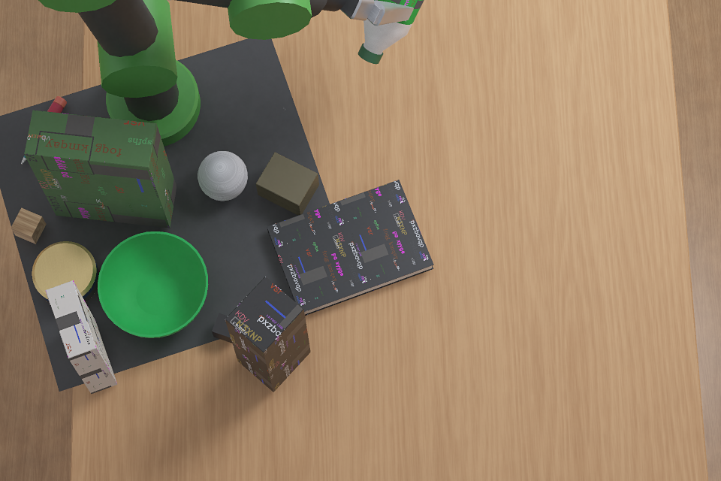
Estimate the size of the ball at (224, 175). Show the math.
Actual size: about 6.5 cm
Edge pixels: (197, 175), (247, 175)
Size in the image = 247 - 197 = 50 px
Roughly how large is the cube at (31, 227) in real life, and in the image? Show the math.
Actual size: about 3.7 cm
Edge pixels: (15, 219), (41, 232)
Size in the image = sqrt((41 - 15)^2 + (232 - 219)^2) = 29 px
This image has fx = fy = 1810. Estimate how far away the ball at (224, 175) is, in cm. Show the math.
Depth = focal length * actual size / size in the image = 1810 * 6.5 / 50 = 235.3 cm
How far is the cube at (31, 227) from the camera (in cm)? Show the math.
Depth = focal length * actual size / size in the image = 1810 * 3.7 / 29 = 230.9 cm
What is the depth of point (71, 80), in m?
3.35
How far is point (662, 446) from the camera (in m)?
2.33
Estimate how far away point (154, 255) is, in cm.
240.5
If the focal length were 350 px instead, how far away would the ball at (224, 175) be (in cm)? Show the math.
Depth = focal length * actual size / size in the image = 350 * 6.5 / 50 = 45.5 cm
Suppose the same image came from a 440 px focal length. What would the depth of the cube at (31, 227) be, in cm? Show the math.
Depth = focal length * actual size / size in the image = 440 * 3.7 / 29 = 56.1 cm
